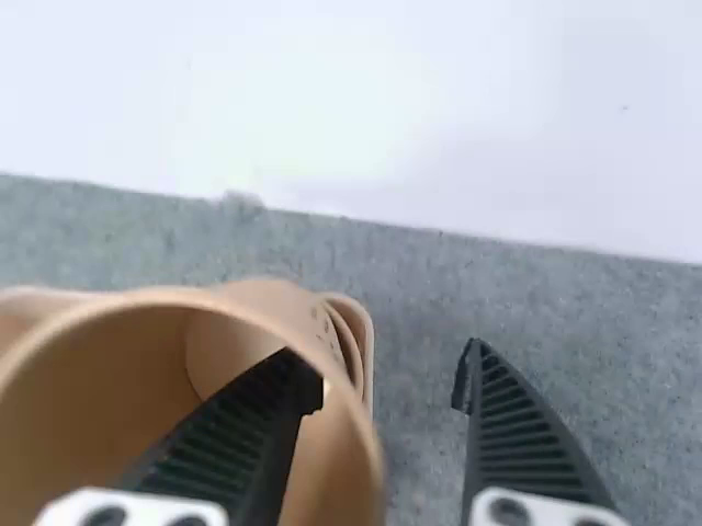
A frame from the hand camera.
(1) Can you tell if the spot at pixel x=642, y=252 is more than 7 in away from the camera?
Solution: Yes
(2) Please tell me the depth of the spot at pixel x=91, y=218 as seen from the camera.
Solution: That's 18.0 in.
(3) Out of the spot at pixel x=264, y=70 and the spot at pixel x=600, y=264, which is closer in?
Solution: The closer one is the spot at pixel x=264, y=70.
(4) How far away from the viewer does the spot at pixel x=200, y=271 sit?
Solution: Estimated at 16.6 in.
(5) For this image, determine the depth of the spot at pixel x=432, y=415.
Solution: Estimated at 13.0 in.
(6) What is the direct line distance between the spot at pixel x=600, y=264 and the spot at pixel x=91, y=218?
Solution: The distance is about 17.3 in.
